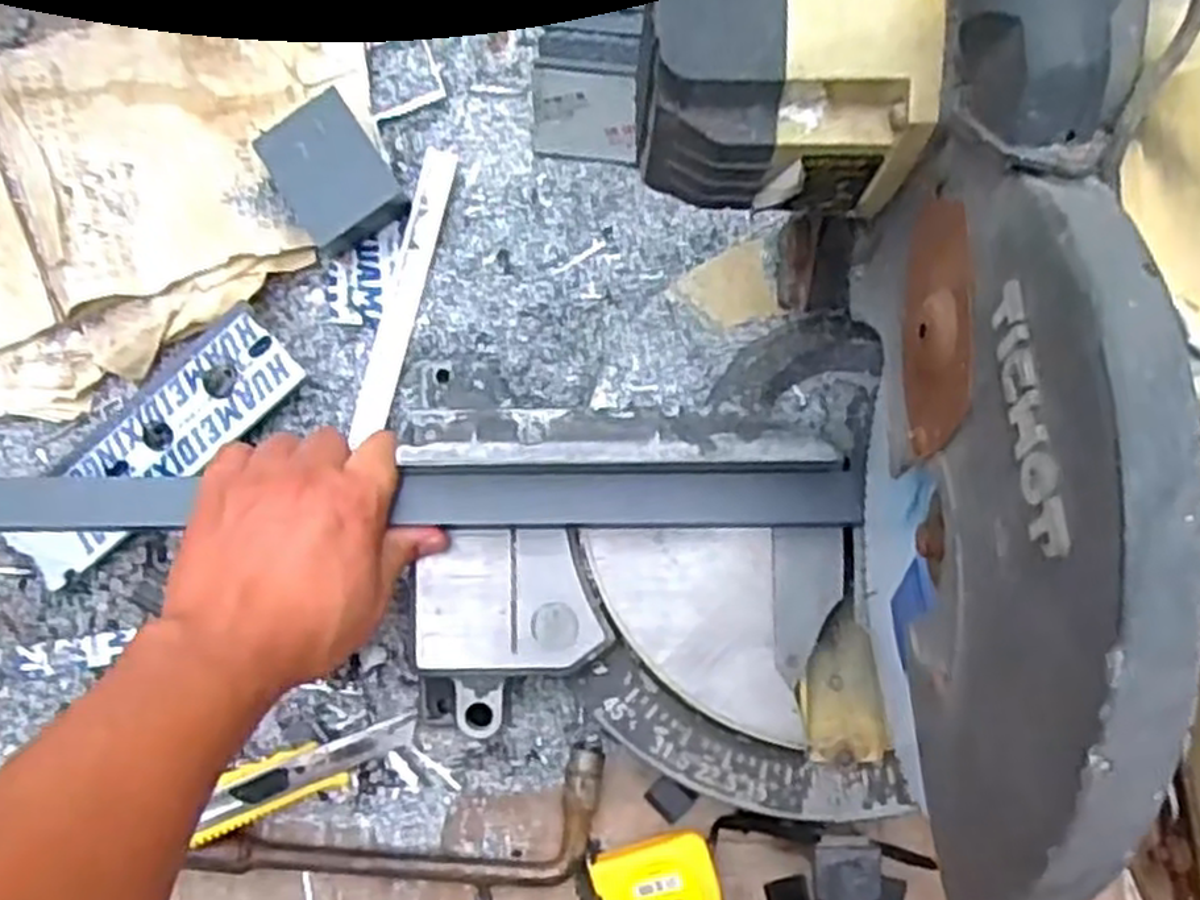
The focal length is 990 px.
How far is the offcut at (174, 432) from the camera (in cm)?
61.5
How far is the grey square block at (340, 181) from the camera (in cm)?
60.4
